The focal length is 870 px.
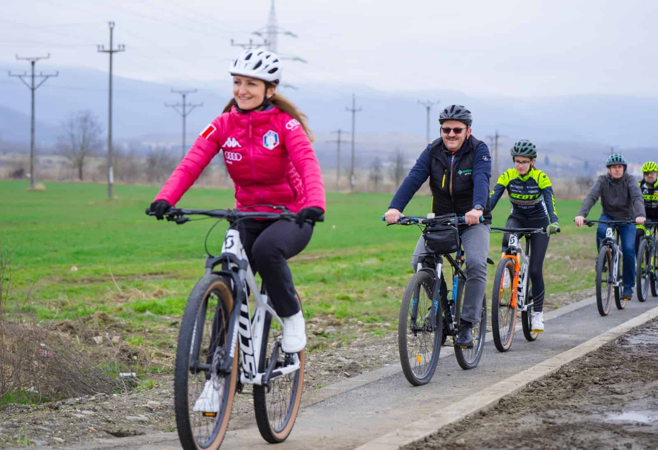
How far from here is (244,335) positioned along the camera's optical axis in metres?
4.96

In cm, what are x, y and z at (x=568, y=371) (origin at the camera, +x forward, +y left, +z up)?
(720, -198, -121)

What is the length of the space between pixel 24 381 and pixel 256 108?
12.4 ft

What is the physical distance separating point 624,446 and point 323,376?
3.47m

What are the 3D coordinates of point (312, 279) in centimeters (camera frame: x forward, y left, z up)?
(1767, 33, -109)

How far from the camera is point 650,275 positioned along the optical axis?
13.9m

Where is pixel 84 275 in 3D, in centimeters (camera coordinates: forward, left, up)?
(1811, 507, -105)

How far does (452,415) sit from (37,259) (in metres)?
18.1

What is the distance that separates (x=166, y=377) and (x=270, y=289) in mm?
3814

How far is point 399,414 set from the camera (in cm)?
609

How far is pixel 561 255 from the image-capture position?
22531 millimetres

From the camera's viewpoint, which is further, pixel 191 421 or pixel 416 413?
pixel 416 413

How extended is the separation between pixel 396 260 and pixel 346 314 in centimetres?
920

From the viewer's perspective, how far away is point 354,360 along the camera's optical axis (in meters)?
8.62

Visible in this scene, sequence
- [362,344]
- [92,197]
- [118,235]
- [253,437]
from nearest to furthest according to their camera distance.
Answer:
[253,437] < [362,344] < [118,235] < [92,197]

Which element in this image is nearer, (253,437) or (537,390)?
(253,437)

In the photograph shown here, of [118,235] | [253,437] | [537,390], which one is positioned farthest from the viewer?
[118,235]

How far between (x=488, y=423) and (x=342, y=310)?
7.43 meters

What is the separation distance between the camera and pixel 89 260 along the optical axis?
72.4 ft

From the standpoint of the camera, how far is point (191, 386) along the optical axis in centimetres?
460

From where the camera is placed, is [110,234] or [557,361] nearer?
[557,361]

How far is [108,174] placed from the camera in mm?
54062

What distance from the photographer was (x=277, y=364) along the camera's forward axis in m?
5.35
